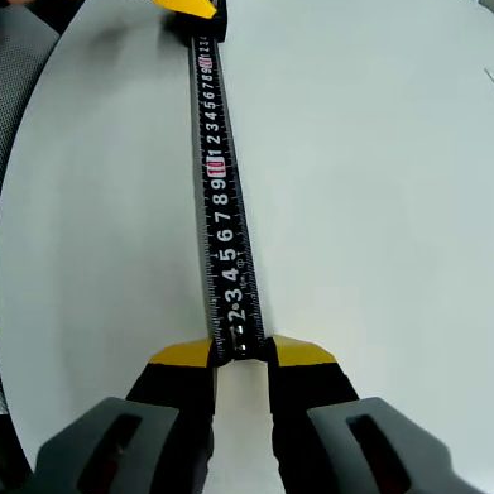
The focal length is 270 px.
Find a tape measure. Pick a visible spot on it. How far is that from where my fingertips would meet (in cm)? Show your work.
Where the fingertips would meet: at (242, 336), depth ~ 12.5 cm
Tape measure: at (238, 329), depth ~ 11.5 cm
Forward = object depth - fingertip depth = 11.5 - 12.5 = -1.0 cm
Right of the fingertips ~ -0.2 cm
Down from the fingertips ~ -0.9 cm
Distance = sqrt(forward**2 + right**2 + down**2) = sqrt((-1.0)**2 + (-0.2)**2 + (-0.9)**2) = 1.4 cm
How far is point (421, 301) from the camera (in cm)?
12.8
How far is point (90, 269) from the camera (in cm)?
14.3
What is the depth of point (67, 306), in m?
0.135
